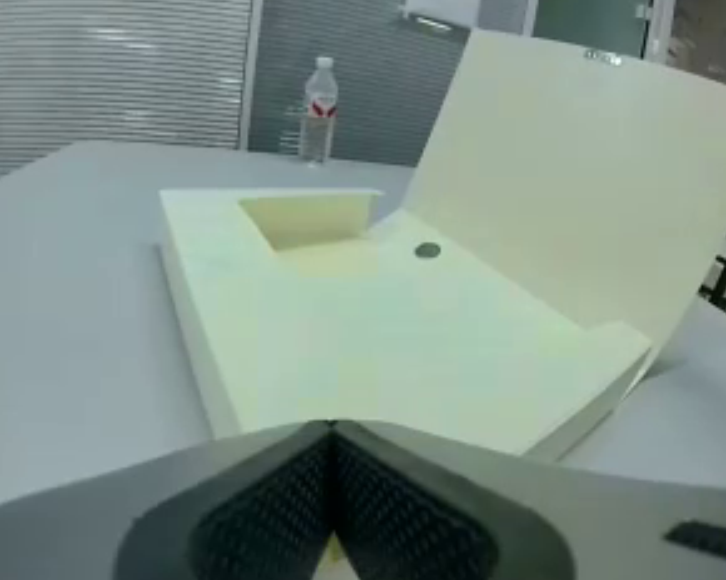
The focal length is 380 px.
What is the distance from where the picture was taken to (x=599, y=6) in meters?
1.574

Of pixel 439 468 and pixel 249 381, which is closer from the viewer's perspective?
pixel 439 468

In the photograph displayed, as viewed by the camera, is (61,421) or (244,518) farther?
(61,421)

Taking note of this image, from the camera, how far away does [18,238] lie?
28.2 centimetres

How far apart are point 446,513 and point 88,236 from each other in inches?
15.55

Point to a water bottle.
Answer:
[321,113]

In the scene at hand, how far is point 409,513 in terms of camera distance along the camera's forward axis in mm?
83

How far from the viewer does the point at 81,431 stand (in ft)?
0.504

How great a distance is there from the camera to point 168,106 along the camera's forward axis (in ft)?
3.517

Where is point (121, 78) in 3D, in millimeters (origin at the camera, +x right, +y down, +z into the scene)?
(-794, -683, 974)

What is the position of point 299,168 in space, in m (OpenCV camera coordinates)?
(-0.129, -0.246, 0.728)

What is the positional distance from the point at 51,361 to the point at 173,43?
4.043ft

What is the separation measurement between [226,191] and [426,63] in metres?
1.286

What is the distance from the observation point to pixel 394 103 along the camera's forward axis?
1.326 metres

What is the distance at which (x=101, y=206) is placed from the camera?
389 mm

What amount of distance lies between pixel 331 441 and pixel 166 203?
251 mm

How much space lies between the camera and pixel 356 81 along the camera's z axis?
123.7cm

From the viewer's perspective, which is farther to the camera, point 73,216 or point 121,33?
point 121,33
